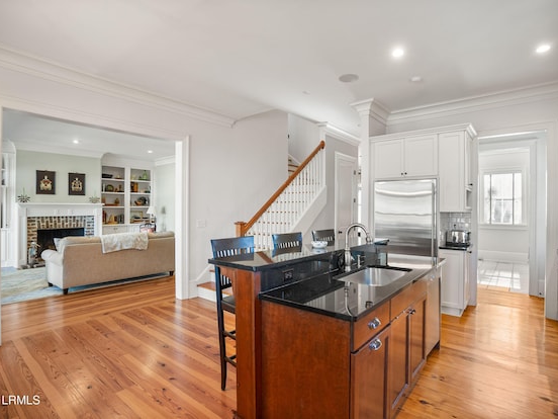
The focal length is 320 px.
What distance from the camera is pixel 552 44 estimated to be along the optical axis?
289cm

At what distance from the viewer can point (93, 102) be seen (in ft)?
12.8

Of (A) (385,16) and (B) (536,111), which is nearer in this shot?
(A) (385,16)

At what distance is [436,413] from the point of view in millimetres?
2140

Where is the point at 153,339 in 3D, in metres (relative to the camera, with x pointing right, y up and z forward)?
(-1.31, -1.36, 3.40)

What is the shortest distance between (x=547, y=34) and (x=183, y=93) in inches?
157

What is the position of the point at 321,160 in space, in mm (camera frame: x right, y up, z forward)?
(795, 900, 5902)

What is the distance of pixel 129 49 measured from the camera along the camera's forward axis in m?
3.17

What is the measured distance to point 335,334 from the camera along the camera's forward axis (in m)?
1.52

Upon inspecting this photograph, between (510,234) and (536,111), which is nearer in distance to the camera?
(536,111)

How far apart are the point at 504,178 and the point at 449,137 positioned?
5208 millimetres

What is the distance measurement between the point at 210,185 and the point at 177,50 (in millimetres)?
2421

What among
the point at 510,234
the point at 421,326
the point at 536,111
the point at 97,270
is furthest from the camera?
the point at 510,234

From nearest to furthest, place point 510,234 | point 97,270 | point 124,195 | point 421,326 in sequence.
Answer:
point 421,326, point 97,270, point 510,234, point 124,195

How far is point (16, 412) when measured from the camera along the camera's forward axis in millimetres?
2212

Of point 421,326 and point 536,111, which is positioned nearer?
point 421,326

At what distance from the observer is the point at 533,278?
4.99 m

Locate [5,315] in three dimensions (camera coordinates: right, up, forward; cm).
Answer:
(-341, -132, 409)

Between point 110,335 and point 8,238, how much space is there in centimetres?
591

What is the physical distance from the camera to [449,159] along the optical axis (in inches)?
160

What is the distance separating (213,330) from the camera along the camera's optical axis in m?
3.63

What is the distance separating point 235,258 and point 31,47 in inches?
118

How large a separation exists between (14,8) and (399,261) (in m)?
3.83
